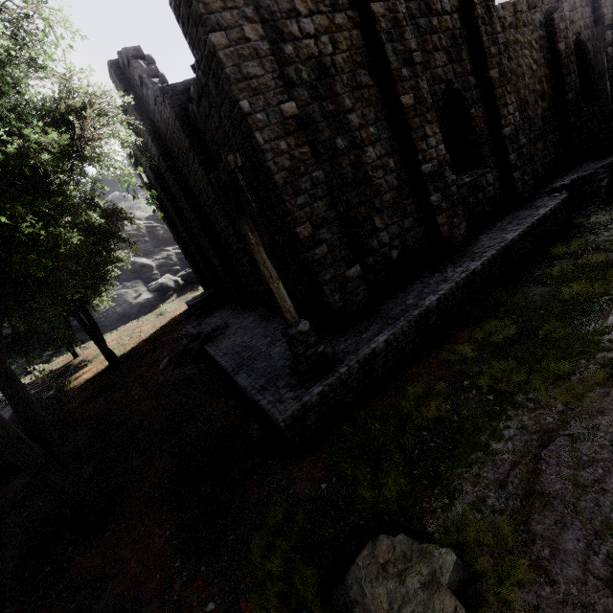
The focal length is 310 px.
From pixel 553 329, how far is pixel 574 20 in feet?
55.1

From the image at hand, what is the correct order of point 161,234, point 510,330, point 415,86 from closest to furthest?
point 510,330, point 415,86, point 161,234

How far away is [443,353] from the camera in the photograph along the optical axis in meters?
6.96

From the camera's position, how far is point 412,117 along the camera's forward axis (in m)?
9.07

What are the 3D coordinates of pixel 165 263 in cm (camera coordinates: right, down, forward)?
(-1599, -482, 3469)

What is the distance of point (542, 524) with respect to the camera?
3430mm

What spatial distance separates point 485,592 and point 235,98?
29.8 feet

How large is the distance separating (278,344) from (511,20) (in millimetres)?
15040

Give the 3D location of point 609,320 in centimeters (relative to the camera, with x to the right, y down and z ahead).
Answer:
(580, 27, 587)

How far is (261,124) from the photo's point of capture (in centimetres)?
705

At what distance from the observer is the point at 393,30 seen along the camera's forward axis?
851 centimetres

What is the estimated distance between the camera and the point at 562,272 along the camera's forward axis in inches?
325

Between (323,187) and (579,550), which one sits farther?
(323,187)

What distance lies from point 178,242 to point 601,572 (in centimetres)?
2608

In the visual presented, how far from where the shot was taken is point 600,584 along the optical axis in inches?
112

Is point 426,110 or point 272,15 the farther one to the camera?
point 426,110

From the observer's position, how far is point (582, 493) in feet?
11.5

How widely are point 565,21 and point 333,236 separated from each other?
15026mm

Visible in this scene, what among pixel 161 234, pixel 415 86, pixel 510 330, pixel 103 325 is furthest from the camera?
pixel 161 234

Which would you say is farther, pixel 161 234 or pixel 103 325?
pixel 161 234

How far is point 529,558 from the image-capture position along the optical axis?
321 cm

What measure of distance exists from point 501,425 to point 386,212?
6.59 meters

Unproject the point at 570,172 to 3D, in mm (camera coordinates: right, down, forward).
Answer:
(11455, -5800, 13305)
